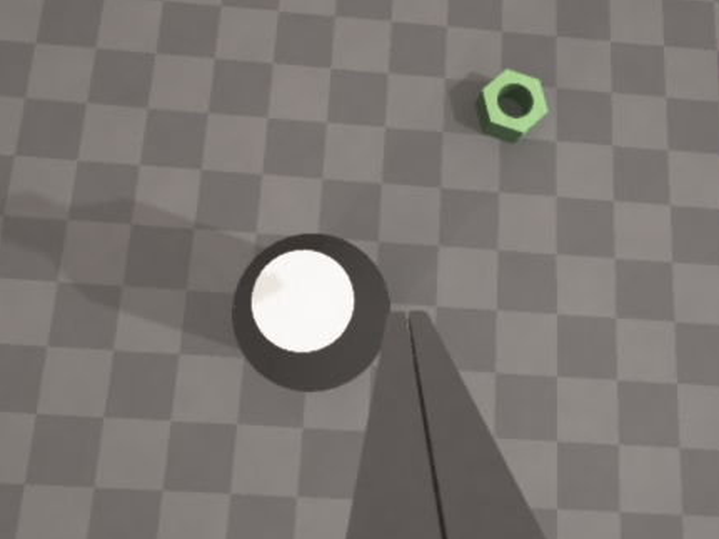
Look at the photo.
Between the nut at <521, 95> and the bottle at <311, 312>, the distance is 260 mm.
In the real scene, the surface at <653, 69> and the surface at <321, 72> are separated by 234 mm, point to point.
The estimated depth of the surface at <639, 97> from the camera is 359 mm.
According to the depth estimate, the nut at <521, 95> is 345 mm from the camera.
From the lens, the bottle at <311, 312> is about 156 mm away.
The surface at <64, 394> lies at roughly 318 mm from the camera.
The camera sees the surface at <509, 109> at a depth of 354 mm.
